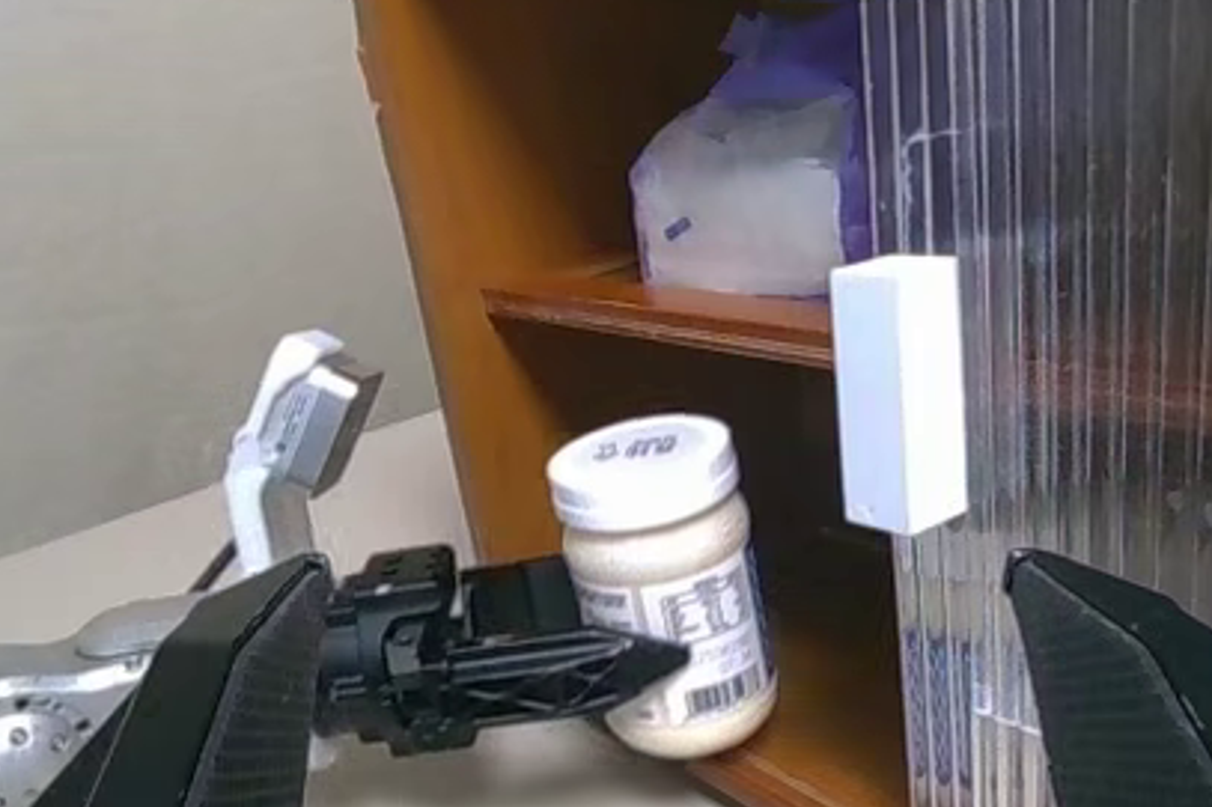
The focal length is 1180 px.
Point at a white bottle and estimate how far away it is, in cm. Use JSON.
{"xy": [644, 498], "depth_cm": 32.8}
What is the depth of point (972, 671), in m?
0.28
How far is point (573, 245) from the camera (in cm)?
42.9
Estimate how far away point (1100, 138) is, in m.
0.21
